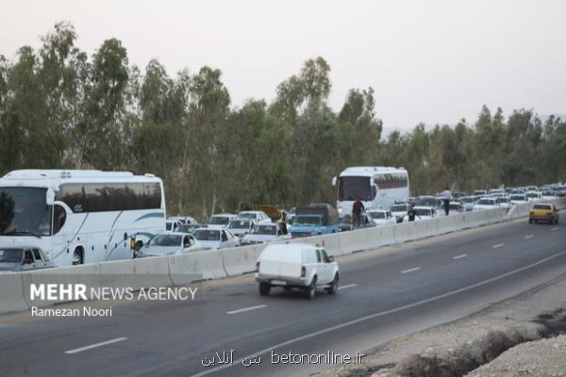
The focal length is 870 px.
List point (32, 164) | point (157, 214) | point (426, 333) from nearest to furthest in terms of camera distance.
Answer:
point (426, 333), point (157, 214), point (32, 164)

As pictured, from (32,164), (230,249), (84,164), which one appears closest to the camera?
(230,249)

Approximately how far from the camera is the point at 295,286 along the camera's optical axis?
24.2m

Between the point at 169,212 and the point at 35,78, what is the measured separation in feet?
72.8

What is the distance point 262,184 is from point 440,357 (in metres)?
60.0

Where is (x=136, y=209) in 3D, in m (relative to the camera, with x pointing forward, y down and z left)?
(36.97, 0.90, 6.22)

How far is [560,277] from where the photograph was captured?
31.0 m

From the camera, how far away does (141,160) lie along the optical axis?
60875 millimetres

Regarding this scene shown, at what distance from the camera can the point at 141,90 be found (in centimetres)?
6300

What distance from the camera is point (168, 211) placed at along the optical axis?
6919 centimetres

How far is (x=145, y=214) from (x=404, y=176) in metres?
42.8

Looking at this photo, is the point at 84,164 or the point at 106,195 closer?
the point at 106,195

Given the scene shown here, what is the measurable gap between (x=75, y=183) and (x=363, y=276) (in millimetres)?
10969

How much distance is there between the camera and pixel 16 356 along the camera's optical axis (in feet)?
48.0

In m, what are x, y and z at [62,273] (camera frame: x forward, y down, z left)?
(21.75, 2.13, 5.49)

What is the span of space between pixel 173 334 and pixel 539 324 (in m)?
8.66

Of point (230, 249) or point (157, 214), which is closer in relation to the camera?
point (230, 249)

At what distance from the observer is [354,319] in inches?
815

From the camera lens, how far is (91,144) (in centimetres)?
5784

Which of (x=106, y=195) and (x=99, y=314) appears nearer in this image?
(x=99, y=314)

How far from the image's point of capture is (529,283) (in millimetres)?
29500

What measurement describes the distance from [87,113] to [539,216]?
105 feet

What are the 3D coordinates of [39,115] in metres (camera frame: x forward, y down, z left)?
(48.47, -4.06, 13.56)
